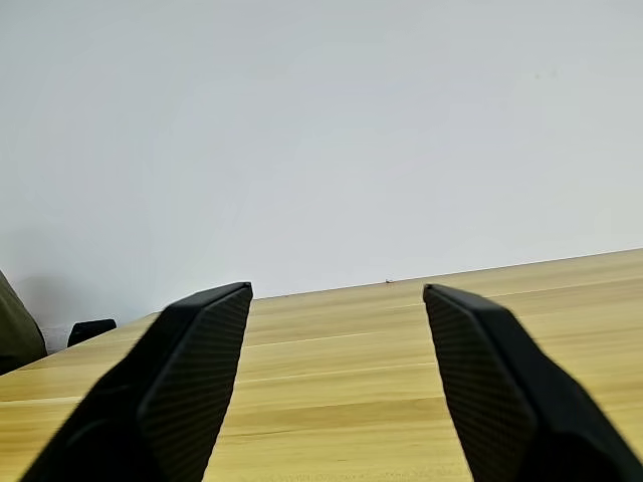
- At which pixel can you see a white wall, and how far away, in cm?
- (322,130), 70.5 cm
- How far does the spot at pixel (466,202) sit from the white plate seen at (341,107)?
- I can't tell, because I don't see any white plate.
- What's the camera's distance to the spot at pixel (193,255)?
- 79.7 cm.
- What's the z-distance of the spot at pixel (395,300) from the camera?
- The spot at pixel (395,300) sits about 61.3 cm away.
